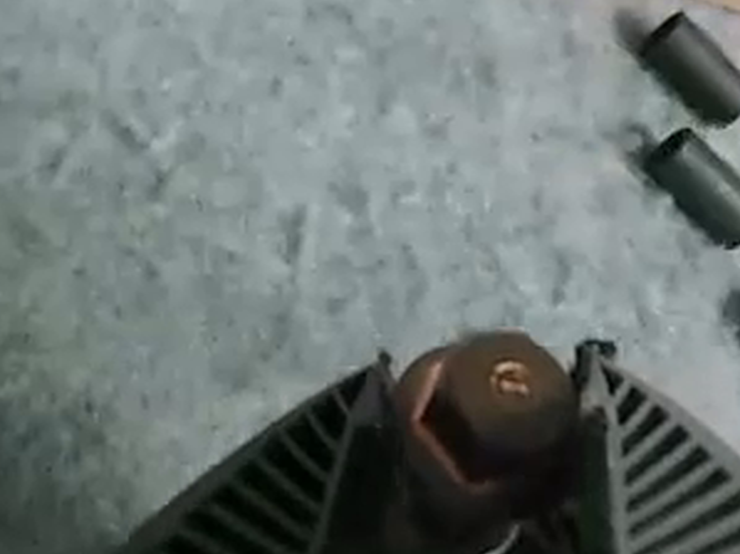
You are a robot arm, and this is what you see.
[request] What depth would a depth sensor at the camera report for the point at (615, 312)?
[reply] 24.8 cm
[request] Tell me which of the point at (251, 139) and the point at (558, 110) sits nearer to the lens.
[reply] The point at (251, 139)
[request] closer one? the point at (85, 181) / the point at (624, 174)
[reply] The point at (85, 181)
[request] Range to the point at (538, 16)?
[reply] 26.4 cm
[request] Need depth of the point at (449, 23) from the camera.
[reply] 25.1 cm
